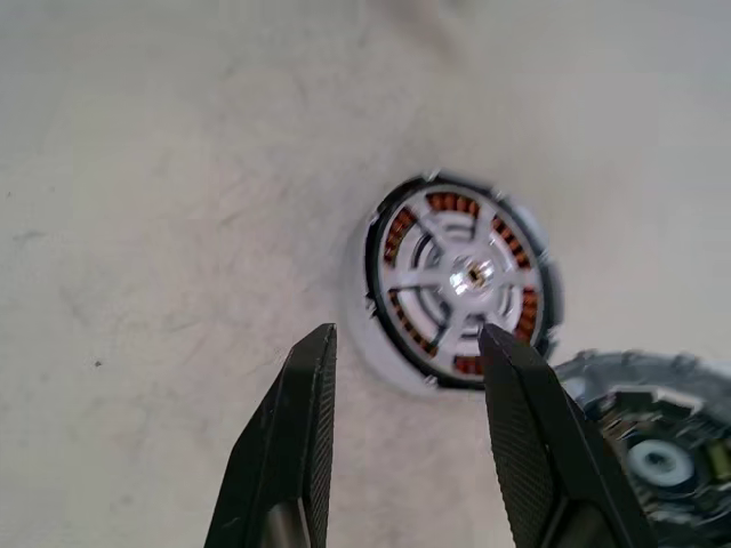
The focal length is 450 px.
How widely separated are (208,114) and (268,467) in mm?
174

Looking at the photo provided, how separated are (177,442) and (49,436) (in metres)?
0.039

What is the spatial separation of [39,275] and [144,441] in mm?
68

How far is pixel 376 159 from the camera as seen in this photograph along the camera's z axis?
0.220 meters

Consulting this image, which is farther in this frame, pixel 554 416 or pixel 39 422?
pixel 39 422

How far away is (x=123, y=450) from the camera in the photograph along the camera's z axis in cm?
14.9

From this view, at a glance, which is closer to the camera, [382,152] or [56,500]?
[56,500]

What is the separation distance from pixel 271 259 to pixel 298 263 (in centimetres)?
1.2

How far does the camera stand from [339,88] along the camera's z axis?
0.742 feet

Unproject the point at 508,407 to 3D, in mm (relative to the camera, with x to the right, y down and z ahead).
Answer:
(28, 24, 82)

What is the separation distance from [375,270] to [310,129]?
8.5cm

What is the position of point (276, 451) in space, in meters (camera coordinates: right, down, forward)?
(-0.012, 0.026, 0.065)

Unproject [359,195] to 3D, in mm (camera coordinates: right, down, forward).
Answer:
(0, -37, 212)

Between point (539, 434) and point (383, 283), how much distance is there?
106 millimetres

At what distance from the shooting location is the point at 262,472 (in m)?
0.063

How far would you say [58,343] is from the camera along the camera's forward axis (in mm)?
151

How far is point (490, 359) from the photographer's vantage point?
3.79 inches

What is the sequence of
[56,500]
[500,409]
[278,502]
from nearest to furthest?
[278,502]
[500,409]
[56,500]

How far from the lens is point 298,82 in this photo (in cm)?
21.9

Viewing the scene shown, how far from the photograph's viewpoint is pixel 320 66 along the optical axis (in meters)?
0.225

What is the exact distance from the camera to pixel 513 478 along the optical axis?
0.079 metres

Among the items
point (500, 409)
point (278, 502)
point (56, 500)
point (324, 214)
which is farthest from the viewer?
point (324, 214)

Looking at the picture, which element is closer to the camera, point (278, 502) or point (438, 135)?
point (278, 502)
